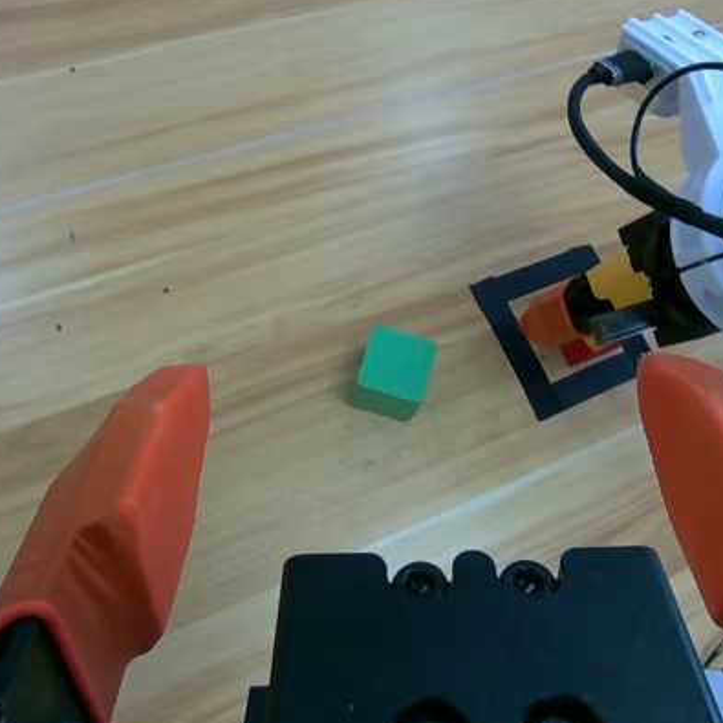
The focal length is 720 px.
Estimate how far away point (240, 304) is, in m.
0.461
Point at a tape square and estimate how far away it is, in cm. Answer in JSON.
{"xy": [506, 317], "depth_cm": 49.0}
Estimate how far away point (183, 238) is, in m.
0.472
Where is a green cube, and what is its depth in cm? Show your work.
Position in the image: (396, 370)
Endpoints: (382, 414), (407, 331)
Span in pixels = √((407 − 382)² + (414 − 331)²) = 87 px
Actual span ≈ 5.2 cm
Depth = focal length × actual span ÷ span in pixels = 720 × 5.2 ÷ 87 = 43.0 cm
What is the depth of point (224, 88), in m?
0.520
